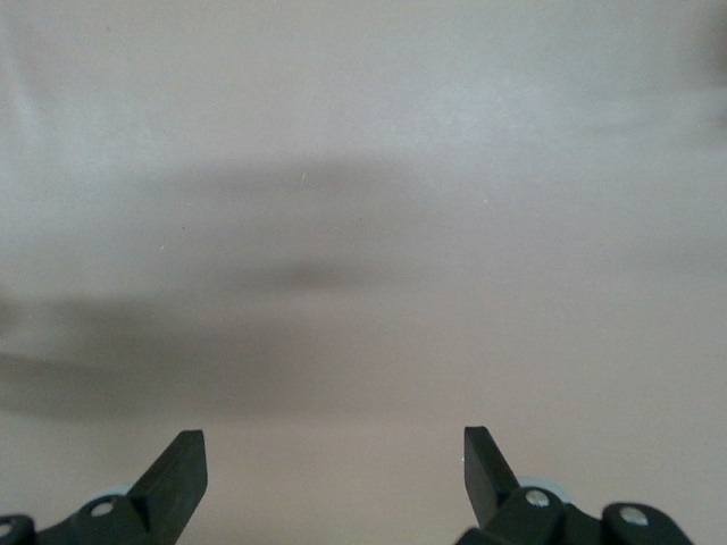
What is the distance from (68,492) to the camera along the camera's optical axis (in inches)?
24.28

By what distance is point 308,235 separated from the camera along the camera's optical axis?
1.598 ft

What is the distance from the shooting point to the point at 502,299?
19.34 inches

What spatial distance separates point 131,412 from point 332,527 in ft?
1.023

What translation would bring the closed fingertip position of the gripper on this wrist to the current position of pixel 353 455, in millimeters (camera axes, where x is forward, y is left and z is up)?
(402, 5, -175)

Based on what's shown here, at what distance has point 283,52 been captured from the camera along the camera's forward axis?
436 millimetres

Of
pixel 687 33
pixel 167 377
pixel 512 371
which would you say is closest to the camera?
pixel 687 33

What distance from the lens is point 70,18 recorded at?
44.1 cm

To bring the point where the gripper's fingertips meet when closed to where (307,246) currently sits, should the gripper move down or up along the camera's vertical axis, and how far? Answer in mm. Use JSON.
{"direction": "up", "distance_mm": 90}

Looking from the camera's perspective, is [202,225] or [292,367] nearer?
[202,225]

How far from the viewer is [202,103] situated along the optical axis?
0.455m

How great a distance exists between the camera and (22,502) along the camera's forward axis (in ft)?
2.055

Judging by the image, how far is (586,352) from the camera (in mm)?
502

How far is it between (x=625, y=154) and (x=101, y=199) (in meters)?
0.563

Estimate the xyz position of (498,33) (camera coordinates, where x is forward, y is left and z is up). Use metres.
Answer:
(0.416, -0.126, 0.230)

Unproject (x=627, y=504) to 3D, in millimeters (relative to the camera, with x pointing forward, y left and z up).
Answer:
(100, -60, -53)

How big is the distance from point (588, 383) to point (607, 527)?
47.2 centimetres

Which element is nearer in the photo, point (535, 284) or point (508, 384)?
point (535, 284)

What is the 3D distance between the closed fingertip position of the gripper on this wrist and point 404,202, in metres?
0.338

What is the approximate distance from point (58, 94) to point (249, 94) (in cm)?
20.8

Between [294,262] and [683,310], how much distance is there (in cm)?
43.3

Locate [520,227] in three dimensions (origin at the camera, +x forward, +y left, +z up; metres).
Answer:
(0.467, -0.164, 0.050)

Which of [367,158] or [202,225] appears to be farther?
[202,225]

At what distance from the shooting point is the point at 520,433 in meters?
0.538

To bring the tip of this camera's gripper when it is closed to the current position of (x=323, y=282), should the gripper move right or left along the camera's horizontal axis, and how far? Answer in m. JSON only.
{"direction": "left", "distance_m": 0.038}

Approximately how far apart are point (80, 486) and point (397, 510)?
445 millimetres

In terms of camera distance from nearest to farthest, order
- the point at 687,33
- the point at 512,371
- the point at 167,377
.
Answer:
the point at 687,33, the point at 512,371, the point at 167,377
